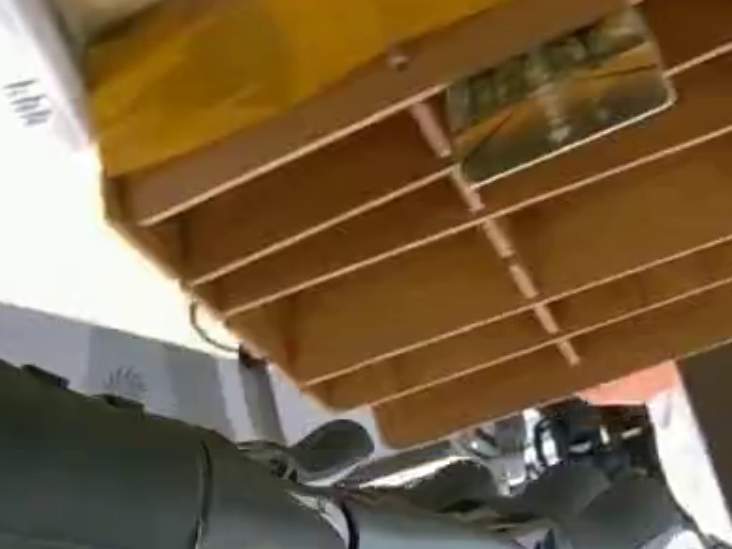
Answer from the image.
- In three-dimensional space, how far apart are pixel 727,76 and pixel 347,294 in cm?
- 16.3 centimetres
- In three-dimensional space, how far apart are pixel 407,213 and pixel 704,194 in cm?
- 10.7 centimetres
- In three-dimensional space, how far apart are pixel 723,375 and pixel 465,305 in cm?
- 14.4 centimetres
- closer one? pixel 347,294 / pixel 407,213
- pixel 407,213
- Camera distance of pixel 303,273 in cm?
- 28.9 centimetres
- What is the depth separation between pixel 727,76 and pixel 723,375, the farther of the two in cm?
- 12.2 centimetres
